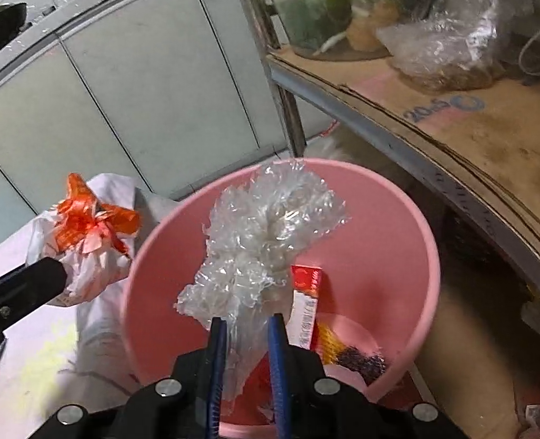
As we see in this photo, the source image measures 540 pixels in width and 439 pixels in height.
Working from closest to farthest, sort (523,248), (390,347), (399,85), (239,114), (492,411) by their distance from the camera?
(523,248)
(399,85)
(390,347)
(492,411)
(239,114)

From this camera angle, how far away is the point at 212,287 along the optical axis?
125 millimetres

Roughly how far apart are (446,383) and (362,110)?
435mm

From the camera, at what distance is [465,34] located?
0.655ft

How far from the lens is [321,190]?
0.13 metres

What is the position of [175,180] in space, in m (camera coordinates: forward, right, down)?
(1.069, -0.322, -0.135)

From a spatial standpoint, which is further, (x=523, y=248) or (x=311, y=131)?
(x=311, y=131)

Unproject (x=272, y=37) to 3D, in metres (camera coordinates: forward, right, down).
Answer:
(0.451, 0.009, -0.285)

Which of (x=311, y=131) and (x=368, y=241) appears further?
(x=311, y=131)

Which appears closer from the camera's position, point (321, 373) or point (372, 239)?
point (321, 373)

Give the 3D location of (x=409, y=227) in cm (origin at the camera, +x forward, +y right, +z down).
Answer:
(21.0, 9.7, 0.4)

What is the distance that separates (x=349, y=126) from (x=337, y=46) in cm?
11.0

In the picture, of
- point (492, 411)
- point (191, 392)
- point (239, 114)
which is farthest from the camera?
point (239, 114)

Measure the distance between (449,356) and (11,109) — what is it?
1.22m

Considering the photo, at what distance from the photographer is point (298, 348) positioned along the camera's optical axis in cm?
9.6

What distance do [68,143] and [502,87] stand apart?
103.9 cm

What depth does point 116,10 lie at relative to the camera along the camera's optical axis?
67.2 centimetres

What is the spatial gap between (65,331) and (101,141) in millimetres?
813

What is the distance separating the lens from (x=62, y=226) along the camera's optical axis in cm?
13.4

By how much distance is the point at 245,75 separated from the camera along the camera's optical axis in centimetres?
93.8

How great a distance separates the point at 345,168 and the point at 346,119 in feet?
0.37

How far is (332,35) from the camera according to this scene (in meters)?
0.35

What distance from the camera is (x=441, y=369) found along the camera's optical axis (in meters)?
0.44
